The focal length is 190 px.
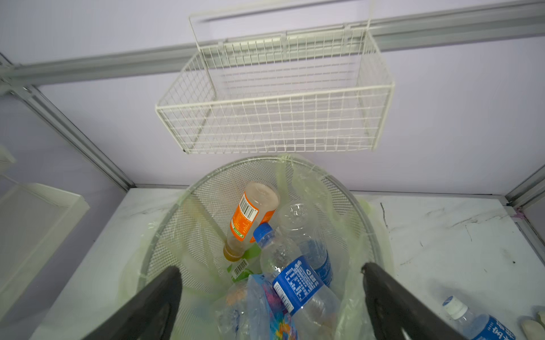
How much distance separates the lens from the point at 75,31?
35.4 centimetres

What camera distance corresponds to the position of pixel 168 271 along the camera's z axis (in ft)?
0.288

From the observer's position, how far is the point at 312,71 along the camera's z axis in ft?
1.115

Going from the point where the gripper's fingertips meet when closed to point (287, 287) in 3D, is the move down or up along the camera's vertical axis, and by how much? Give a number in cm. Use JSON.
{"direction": "down", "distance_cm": 9.1}

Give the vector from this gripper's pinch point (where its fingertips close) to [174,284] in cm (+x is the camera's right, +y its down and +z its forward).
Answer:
(-4.4, 0.3, -0.4)

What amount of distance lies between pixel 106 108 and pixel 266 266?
52.9cm

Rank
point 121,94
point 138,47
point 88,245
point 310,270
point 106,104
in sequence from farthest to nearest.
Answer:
point 88,245 → point 106,104 → point 121,94 → point 138,47 → point 310,270

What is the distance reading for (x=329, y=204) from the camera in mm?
265

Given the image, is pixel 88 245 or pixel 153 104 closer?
pixel 153 104

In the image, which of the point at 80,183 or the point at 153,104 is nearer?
the point at 153,104

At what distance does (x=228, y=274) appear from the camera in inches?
14.21

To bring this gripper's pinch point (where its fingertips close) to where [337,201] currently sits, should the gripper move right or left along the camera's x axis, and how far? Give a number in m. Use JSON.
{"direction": "right", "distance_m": 0.091}

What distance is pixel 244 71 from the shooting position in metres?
0.354

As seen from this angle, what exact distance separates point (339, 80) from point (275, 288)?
0.329m

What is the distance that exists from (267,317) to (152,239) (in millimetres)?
169

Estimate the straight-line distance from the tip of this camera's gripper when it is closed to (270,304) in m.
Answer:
0.196

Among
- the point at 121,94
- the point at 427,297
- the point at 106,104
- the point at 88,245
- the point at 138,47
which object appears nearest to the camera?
the point at 138,47

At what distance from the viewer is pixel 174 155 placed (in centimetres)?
57.9

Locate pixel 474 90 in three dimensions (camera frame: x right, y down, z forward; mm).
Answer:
(357, -120, 333)

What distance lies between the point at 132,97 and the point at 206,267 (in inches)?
15.63

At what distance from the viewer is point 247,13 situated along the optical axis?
0.294 m

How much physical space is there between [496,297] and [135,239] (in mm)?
853

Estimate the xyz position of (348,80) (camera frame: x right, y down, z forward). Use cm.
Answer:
(14.1, -14.0, 34.2)

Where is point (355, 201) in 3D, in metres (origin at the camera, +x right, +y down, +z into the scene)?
(0.102, 0.042, 0.229)

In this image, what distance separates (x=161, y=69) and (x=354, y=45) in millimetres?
345

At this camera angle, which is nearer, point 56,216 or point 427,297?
point 427,297

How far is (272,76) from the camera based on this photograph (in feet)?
1.162
